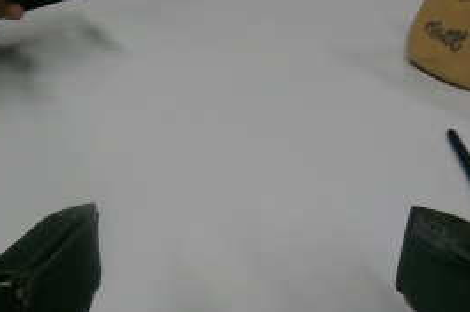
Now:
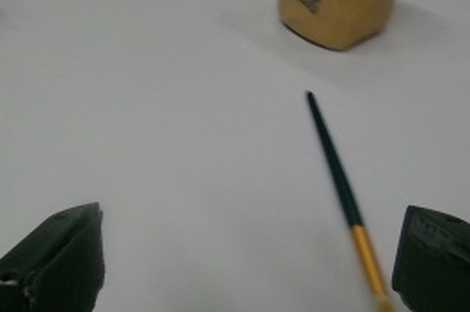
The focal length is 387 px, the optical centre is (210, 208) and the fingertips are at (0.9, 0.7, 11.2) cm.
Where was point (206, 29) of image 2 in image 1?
[327, 66]
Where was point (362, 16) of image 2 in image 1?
out of view
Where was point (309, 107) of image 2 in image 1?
[450, 143]
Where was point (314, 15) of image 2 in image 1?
[455, 52]
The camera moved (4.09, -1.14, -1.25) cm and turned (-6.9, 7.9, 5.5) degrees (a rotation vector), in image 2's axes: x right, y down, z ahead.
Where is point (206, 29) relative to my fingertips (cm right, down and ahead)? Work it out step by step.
In image 1: (327, 66)
Lens distortion: small
Without the rotation = (327, 66) rotated by (6.9, -7.9, -5.5) degrees = (259, 7)
Parallax in x = 259 - 206 = 53 px
Pixels from centre = 259 - 210 = 49 px
Depth = (focal length * move right - pixels from centre * move ahead) / parallax = (387 * 4.09 - 49 * (-1.25)) / 53 = (1582.83 - (-61.25)) / 53 = 1644.08 / 53 = 31.0 cm
Right of the camera = (x - centre x) * depth / focal length = (206 - 210) * 31.0 / 387 = -0.3 cm
Down from the camera = (y - centre y) * depth / focal length = (29 - 208) * 31.0 / 387 = -14.3 cm
Offset = (right, down, depth) - fingertips = (-0.3, -14.3, 31.0) - (0.9, 0.7, 11.2) = (-1.2, -15.0, 19.8) cm
Would the fingertips close on that exact spot? no
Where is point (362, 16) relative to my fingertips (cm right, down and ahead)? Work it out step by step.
In image 1: out of view, so can't triangulate
Estimated depth ~ 26.1 cm
Right of the camera ~ 10.4 cm
Down from the camera ~ -13.1 cm
Offset = (right, down, depth) - fingertips = (10.4, -13.1, 26.1) - (0.9, 0.7, 11.2) = (9.5, -13.8, 14.9) cm
Would the fingertips close on that exact spot? no
